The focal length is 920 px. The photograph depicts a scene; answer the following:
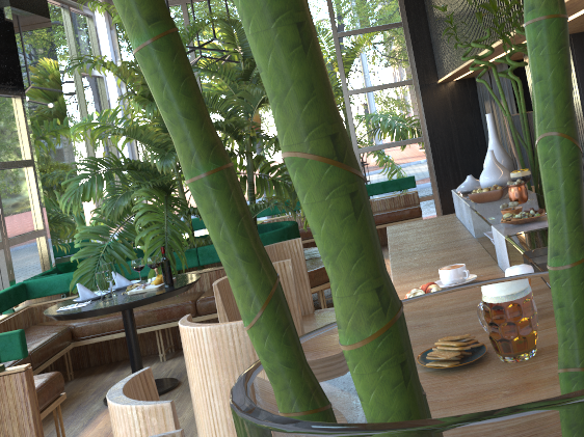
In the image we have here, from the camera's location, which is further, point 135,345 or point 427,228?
point 135,345

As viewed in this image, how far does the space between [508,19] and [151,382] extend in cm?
233

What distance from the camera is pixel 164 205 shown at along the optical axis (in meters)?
9.67

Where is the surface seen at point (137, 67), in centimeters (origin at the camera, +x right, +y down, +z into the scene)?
(-144, -143, 902)

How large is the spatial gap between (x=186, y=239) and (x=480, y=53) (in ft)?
11.6

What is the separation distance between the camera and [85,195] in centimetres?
882

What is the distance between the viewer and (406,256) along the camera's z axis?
4.10 metres

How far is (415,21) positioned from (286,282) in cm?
868

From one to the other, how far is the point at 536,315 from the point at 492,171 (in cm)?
392

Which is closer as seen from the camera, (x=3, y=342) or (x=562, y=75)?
(x=562, y=75)

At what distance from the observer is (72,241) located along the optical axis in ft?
30.9

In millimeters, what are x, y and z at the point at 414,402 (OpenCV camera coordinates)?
(38, 56, 289)

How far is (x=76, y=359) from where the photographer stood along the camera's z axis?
29.0 ft

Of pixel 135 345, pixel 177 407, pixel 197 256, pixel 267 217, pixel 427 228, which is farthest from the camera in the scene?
pixel 267 217

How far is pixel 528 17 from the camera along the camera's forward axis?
16.1 inches

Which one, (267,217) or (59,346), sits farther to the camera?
(267,217)

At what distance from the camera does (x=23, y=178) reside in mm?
8842

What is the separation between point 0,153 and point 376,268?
29.4ft

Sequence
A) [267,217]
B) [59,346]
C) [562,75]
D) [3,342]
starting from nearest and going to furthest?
[562,75]
[3,342]
[59,346]
[267,217]

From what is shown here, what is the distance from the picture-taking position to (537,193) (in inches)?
171

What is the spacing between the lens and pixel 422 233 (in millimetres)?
4789

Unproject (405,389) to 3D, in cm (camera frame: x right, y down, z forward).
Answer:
(3, 5, 29)

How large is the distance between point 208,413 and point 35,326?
228 inches
